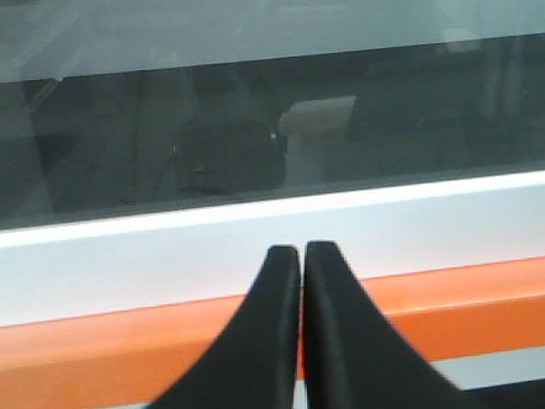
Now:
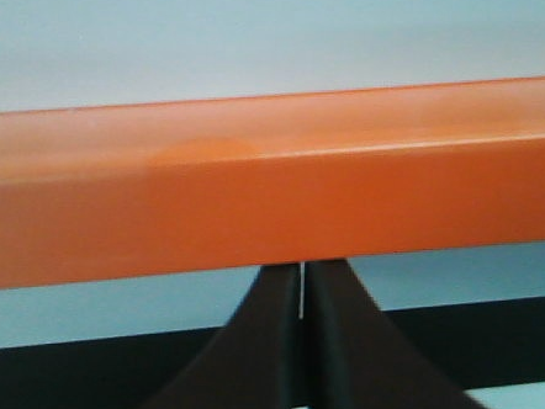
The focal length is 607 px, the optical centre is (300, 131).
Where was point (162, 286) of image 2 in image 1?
hidden
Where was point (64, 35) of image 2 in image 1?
[181, 260]
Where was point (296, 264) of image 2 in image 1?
moved
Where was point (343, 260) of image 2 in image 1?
on the gripper
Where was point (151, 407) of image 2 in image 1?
on the gripper
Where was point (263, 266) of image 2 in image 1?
on the gripper
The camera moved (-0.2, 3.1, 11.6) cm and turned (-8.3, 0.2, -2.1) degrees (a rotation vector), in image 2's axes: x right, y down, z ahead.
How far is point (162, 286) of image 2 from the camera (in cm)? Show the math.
In image 1: hidden, so can't triangulate
Depth ≈ 17.0 cm
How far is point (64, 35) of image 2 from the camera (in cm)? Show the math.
In image 1: (181, 260)
Lens distortion: small
Without the rotation = (181, 260) rotated by (8.3, -0.2, 2.1) degrees = (178, 166)
Parallax in y = 166 - 35 = 131 px
Pixels from centre = 166 - 131 = 35 px
Depth = (focal length * move down - pixels from centre * move ahead) / parallax = (607 * 3.1 - 35 * 11.6) / 131 = (1881.7 - 406) / 131 = 1475.7 / 131 = 11.3 cm
